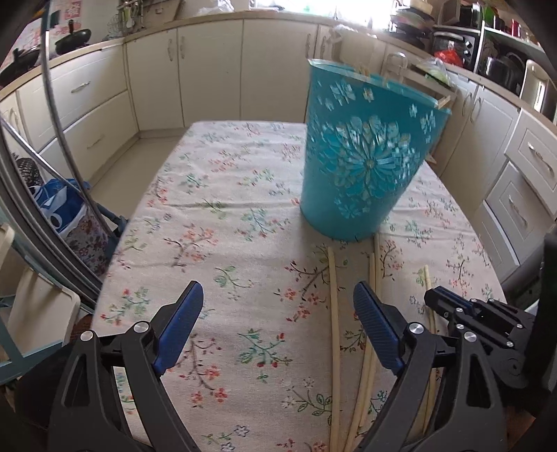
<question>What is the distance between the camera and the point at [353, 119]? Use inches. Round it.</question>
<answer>approximately 5 in</answer>
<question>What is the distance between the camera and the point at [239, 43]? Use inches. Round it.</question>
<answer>approximately 31 in</answer>
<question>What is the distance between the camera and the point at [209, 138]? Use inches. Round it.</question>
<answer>approximately 14 in</answer>
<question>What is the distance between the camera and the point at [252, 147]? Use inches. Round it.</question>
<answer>approximately 13 in</answer>
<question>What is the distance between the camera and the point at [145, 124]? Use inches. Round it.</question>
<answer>approximately 44 in</answer>
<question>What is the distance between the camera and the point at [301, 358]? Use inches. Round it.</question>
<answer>approximately 5 in</answer>
